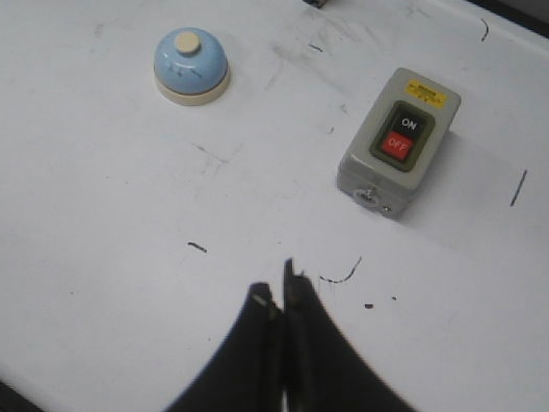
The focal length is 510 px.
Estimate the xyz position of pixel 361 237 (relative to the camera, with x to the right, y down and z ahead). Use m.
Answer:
(0.066, 0.024, 0.388)

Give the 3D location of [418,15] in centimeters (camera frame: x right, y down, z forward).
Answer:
(13.6, -18.0, 47.7)

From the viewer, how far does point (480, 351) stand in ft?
1.195

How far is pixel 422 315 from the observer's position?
37.0cm

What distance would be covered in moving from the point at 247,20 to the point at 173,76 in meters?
0.108

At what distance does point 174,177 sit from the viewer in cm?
39.4

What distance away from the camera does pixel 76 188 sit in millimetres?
383

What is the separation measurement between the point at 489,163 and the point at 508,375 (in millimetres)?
163

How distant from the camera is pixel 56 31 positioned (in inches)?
17.18

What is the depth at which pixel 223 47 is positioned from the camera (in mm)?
445

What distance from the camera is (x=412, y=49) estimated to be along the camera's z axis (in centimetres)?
46.1

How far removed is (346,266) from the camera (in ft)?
1.244

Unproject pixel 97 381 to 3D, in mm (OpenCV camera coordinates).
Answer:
(-113, 111, 335)

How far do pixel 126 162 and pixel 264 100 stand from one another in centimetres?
12.4

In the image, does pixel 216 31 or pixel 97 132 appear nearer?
pixel 97 132

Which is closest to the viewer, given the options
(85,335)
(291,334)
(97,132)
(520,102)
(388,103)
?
(291,334)

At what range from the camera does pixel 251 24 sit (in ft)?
1.501

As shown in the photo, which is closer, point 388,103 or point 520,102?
point 388,103

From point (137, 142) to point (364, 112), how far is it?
189 millimetres

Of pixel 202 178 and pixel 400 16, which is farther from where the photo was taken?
pixel 400 16

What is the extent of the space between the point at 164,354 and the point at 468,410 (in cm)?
20.4

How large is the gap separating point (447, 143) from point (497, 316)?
142 millimetres

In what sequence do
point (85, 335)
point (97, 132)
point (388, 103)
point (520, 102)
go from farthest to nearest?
point (520, 102)
point (97, 132)
point (388, 103)
point (85, 335)
